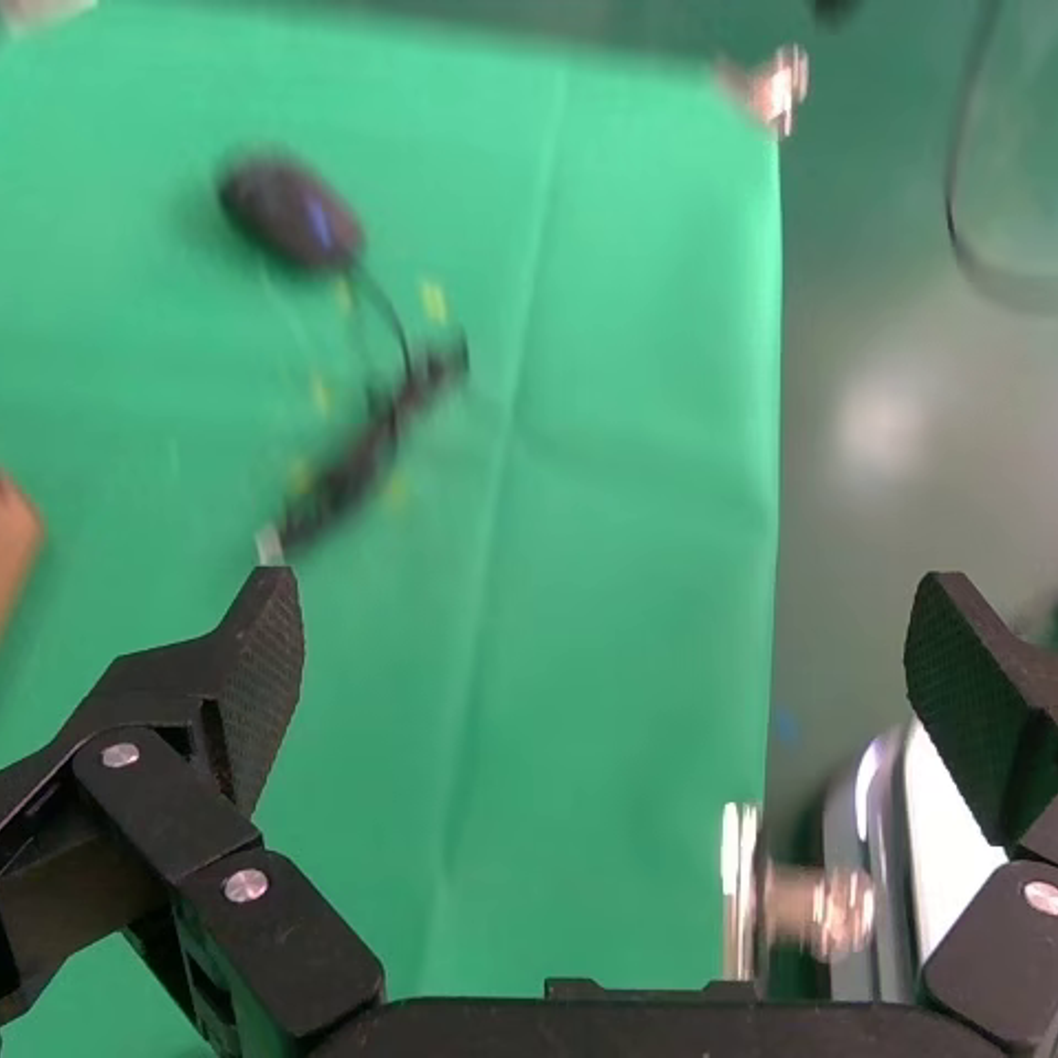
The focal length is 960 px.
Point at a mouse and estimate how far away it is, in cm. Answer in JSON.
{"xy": [281, 203], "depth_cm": 61.0}
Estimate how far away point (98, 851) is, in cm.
10.0
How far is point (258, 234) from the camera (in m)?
0.615
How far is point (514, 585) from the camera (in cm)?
51.7
